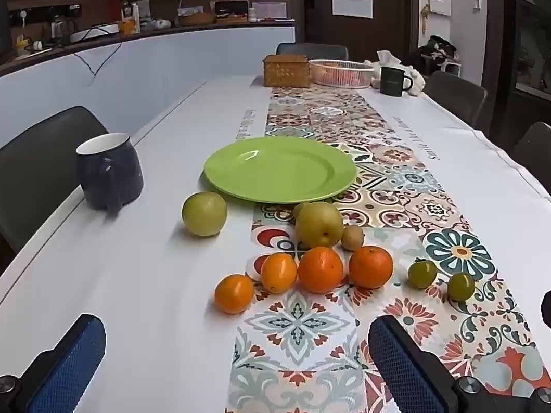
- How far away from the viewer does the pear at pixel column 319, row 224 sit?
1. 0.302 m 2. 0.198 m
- 1. 0.302 m
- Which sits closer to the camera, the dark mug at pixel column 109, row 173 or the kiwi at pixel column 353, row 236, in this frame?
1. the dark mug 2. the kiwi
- 2. the kiwi
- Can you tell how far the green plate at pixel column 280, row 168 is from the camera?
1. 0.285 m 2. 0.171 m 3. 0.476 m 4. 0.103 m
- 3. 0.476 m
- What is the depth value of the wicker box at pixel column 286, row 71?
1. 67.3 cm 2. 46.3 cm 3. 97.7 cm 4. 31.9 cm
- 3. 97.7 cm
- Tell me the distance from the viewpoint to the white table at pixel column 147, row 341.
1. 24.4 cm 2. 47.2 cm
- 1. 24.4 cm
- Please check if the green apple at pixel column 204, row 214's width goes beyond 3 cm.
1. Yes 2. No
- 1. Yes
